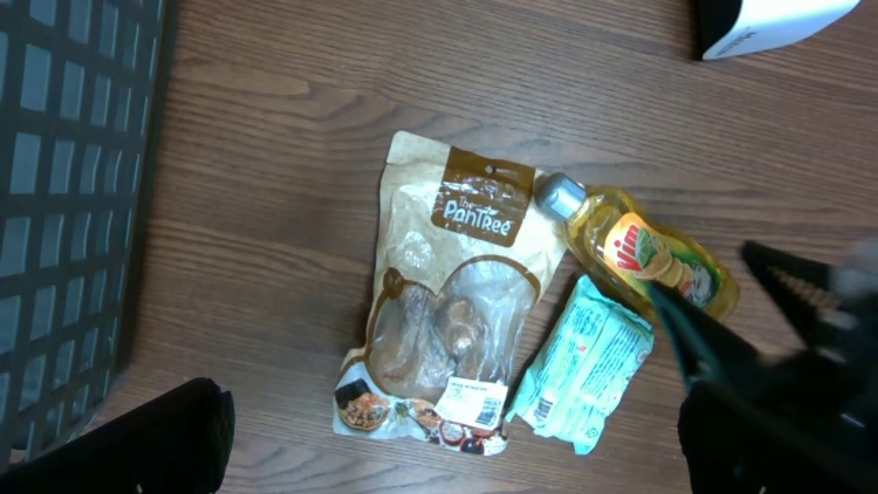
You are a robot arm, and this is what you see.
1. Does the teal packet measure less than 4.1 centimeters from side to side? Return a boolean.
false
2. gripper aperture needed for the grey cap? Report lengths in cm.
3.1
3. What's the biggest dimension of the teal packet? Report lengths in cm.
11.8
